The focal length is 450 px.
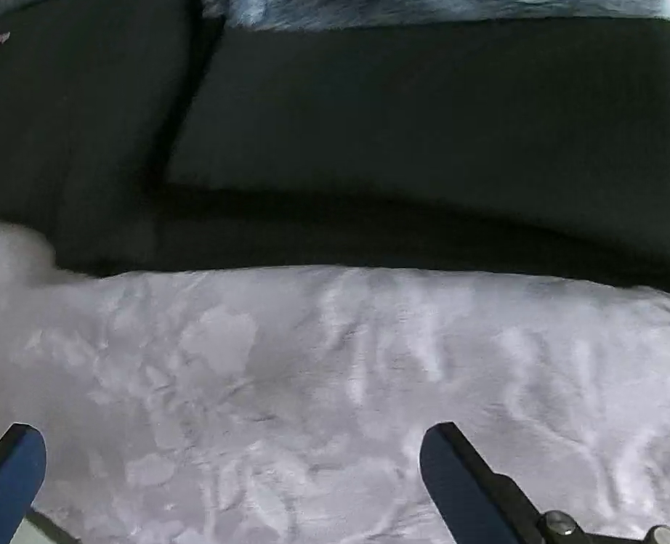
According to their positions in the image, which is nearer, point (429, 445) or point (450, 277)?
point (429, 445)

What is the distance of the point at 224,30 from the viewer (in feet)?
0.603

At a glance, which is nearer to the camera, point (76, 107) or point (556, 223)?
point (556, 223)

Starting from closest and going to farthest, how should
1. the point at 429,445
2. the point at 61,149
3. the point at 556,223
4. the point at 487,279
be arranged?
1. the point at 429,445
2. the point at 556,223
3. the point at 487,279
4. the point at 61,149

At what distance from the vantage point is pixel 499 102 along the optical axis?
0.153 metres

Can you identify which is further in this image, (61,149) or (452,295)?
(61,149)

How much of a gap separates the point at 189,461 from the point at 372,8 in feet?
0.754

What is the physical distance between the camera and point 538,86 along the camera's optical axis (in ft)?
0.492

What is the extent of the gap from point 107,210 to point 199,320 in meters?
0.071

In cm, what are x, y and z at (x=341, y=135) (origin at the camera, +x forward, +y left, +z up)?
(16.2, -0.4, 5.1)

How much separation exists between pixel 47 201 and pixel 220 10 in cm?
14.2

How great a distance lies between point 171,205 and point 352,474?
0.146 metres

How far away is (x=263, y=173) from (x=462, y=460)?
11.9 cm

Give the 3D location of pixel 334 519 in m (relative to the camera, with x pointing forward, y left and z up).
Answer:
(0.178, -0.004, -0.109)

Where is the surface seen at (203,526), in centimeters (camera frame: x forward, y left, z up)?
(19.0, 6.0, -12.8)

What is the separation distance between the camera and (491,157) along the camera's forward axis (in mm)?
149

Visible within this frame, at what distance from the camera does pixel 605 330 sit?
14.6 centimetres

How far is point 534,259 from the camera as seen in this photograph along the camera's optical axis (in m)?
0.162

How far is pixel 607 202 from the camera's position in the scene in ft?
0.453

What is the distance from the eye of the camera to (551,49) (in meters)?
0.150

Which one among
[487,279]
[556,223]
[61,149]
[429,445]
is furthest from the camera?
[61,149]

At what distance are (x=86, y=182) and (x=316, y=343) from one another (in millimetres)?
137

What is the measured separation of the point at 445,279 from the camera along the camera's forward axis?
0.173 metres
